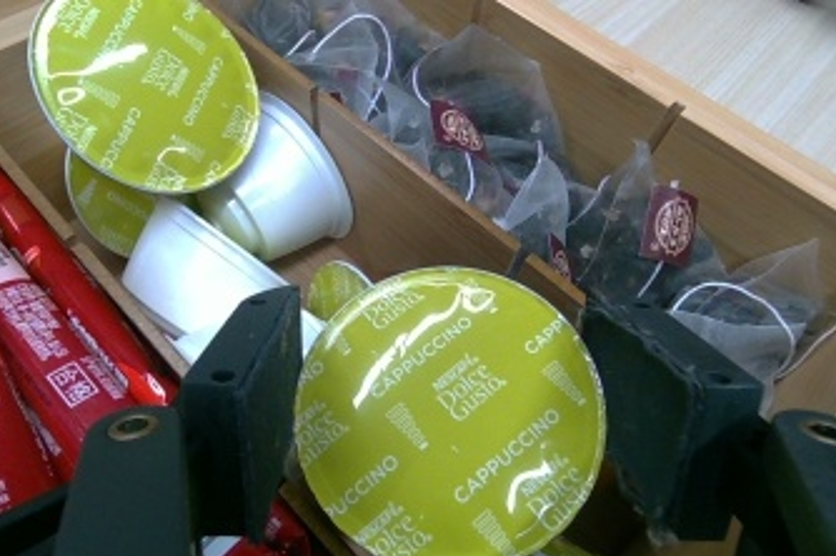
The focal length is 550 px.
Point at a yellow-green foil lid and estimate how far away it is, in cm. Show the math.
Pixel: (451, 406)
Edges: (296, 422), (604, 422)
Span in pixels = 604 − 296 = 308 px
Real span ≈ 4.8 cm
Depth = focal length × real span ÷ span in pixels = 550 × 4.8 ÷ 308 = 8.6 cm
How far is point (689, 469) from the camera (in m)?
0.071
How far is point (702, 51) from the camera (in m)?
0.282
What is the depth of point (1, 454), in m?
0.091
